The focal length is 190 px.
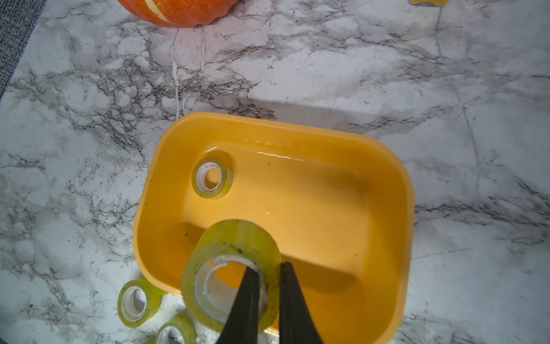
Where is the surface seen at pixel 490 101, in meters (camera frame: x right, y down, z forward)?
(0.247, -0.070, 0.214)

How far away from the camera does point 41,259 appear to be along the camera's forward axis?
0.290m

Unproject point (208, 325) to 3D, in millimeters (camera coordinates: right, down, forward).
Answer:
(-29, 69, 91)

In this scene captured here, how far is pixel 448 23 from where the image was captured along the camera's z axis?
0.238 meters

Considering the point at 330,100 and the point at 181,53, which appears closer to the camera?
the point at 330,100

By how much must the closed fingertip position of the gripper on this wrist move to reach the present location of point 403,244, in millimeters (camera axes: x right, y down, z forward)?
(104, 4, 54)

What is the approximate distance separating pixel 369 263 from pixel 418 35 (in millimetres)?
265

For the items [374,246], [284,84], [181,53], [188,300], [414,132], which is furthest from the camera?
[181,53]

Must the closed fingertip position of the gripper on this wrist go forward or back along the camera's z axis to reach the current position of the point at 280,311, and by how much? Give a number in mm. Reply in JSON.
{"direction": "back", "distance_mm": 24}

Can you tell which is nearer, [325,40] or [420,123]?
[420,123]

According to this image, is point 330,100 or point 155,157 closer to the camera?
point 155,157

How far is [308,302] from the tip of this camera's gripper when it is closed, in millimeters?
140

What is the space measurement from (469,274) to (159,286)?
30.0 cm

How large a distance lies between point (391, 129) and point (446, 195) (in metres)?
0.086

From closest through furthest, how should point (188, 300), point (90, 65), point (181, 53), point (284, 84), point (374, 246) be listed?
point (188, 300) → point (374, 246) → point (284, 84) → point (181, 53) → point (90, 65)

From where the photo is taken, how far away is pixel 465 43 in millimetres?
230

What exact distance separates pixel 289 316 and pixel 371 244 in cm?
17.2

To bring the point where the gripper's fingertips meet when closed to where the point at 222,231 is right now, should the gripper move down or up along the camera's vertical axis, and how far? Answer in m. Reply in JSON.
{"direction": "up", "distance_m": 0.024}

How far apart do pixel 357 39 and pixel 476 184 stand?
0.211m

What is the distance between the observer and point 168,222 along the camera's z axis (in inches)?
9.05

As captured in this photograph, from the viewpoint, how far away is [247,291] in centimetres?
7.5

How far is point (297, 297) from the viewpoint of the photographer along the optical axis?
2.83 inches

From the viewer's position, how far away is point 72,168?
311mm

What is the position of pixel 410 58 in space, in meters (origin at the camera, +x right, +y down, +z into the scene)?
(0.177, -0.128, 0.240)

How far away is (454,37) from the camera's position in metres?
0.234

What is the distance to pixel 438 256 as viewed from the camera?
19.7 cm

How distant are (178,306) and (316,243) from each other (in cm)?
18.6
